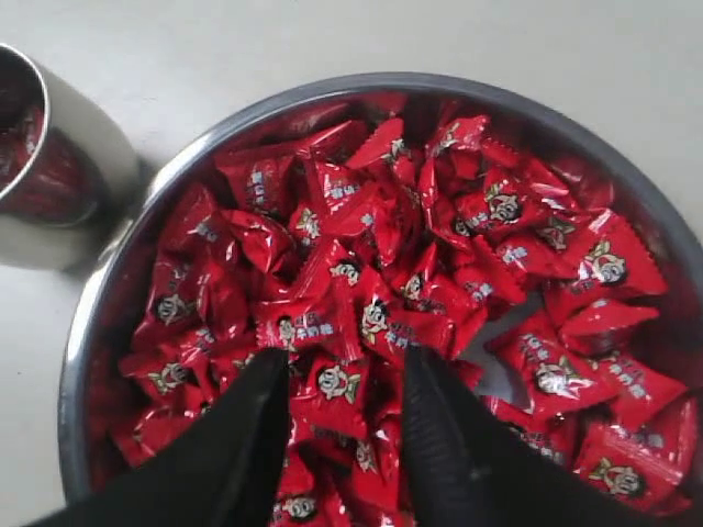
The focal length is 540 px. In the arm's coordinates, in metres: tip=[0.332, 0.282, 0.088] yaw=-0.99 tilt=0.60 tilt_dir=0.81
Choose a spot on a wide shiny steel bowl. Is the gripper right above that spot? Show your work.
Wide shiny steel bowl: pixel (93, 395)
Going straight down, the gripper lands at: (376, 377)
Gap right in the image ~ -0.102 m
Gap up in the image ~ -0.008 m
Image right, in the arm's axes = (cos(yaw), sin(yaw)) = (cos(-0.99), sin(-0.99)) = (0.549, -0.836)
Image up, in the arm's axes = (-sin(yaw), cos(yaw)) = (0.836, 0.549)
Move = gap right * image right + gap up * image up = -0.102 * (0.549, -0.836) + (-0.008) * (0.836, 0.549) = (-0.063, 0.081) m
Target = tip + move = (0.332, 0.282) + (-0.063, 0.081) = (0.269, 0.363) m
Distance to move = sqrt((-0.063)**2 + 0.081**2) = 0.103 m
Lined up (within 0.02 m)? 0.103 >= 0.02, so no
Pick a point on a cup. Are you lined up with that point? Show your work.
Cup: pixel (69, 165)
Going straight down, the gripper lands at: (376, 377)
Gap right in the image ~ -0.107 m
Gap up in the image ~ 0.072 m
Image right, in the arm's axes = (cos(yaw), sin(yaw)) = (cos(-0.99), sin(-0.99)) = (0.549, -0.836)
Image up, in the arm's axes = (-sin(yaw), cos(yaw)) = (0.836, 0.549)
Move = gap right * image right + gap up * image up = -0.107 * (0.549, -0.836) + 0.072 * (0.836, 0.549) = (0.001, 0.129) m
Target = tip + move = (0.332, 0.282) + (0.001, 0.129) = (0.333, 0.411) m
Distance to move = sqrt(0.001**2 + 0.129**2) = 0.129 m
Lined up (within 0.02 m)? 0.129 >= 0.02, so no
